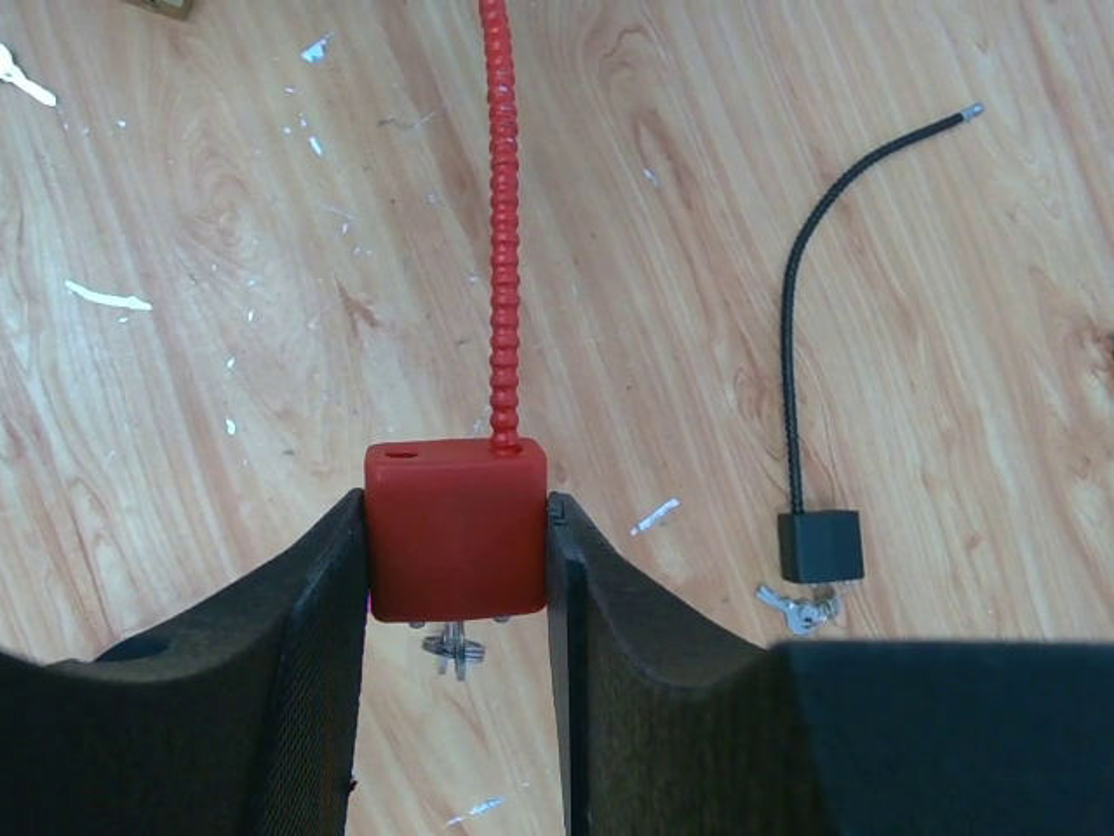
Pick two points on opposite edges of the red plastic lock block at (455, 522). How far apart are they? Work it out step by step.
True span ≈ 3.3 cm
Endpoints: (455, 439), (455, 619)
Span in pixels = 619 − 439 = 180 px
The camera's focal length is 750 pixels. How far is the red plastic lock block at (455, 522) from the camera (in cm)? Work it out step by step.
Distance from the camera = focal length × true span / span in pixels = 750 × 3.3 / 180 = 13.8 cm
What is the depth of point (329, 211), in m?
0.322
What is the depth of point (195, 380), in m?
0.307
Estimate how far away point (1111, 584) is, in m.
0.377
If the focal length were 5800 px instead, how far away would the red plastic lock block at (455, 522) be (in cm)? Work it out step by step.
Distance from the camera = focal length × true span / span in pixels = 5800 × 3.3 / 180 = 106.3 cm
